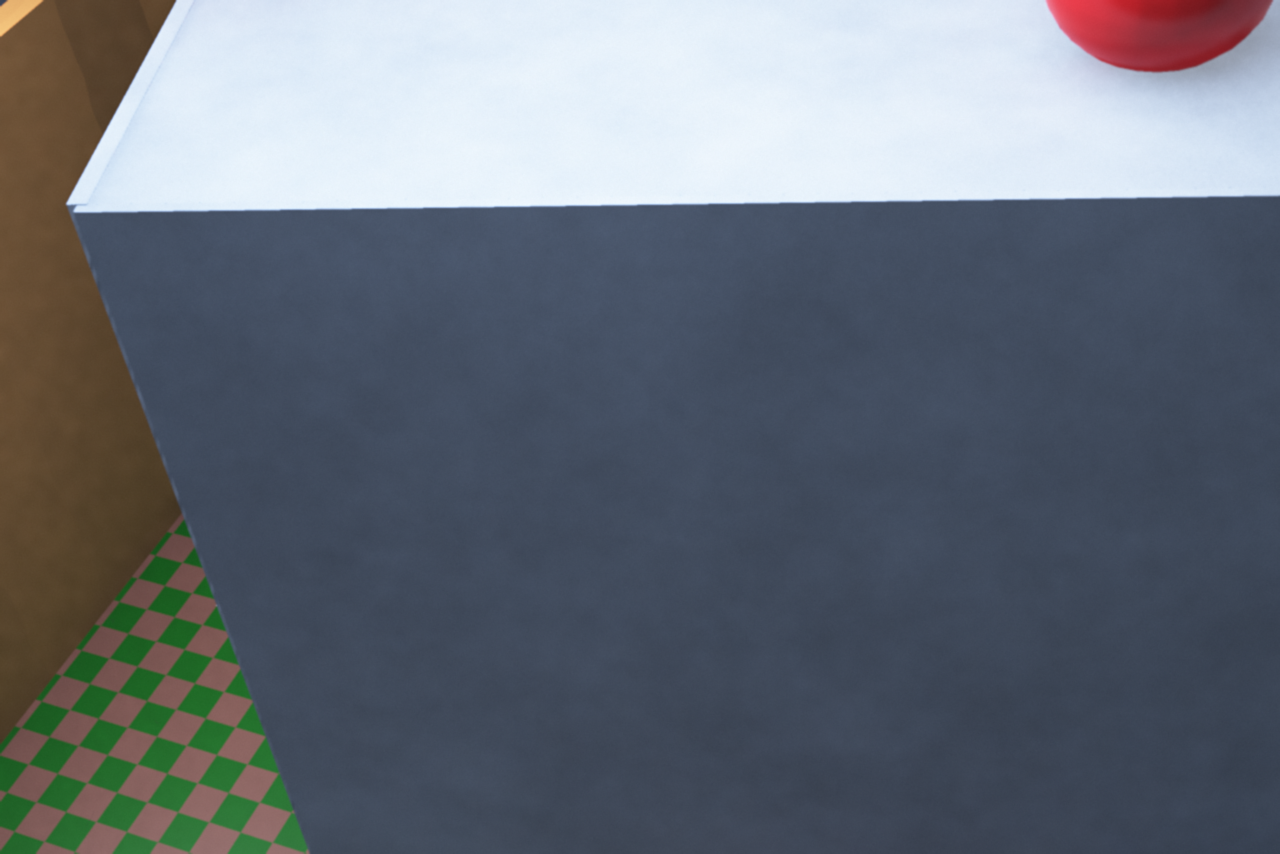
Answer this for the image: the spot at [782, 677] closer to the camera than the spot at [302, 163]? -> no
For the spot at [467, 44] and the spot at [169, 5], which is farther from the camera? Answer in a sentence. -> Between the spot at [467, 44] and the spot at [169, 5], the object deeper in the scene is the spot at [169, 5].
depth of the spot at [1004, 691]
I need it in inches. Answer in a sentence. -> In camera coordinates, the spot at [1004, 691] has a depth of 26.5 inches.
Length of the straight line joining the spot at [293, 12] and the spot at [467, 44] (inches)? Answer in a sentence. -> The distance of the spot at [293, 12] from the spot at [467, 44] is about 2.8 inches.
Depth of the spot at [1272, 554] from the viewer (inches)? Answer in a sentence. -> Looking through the camera, the spot at [1272, 554] is about 24.0 inches away.
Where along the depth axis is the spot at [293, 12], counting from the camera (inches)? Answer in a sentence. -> The spot at [293, 12] lies at roughly 24.9 inches from the camera.
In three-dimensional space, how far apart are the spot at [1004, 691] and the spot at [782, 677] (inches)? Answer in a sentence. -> The spot at [1004, 691] and the spot at [782, 677] are 3.3 inches apart.
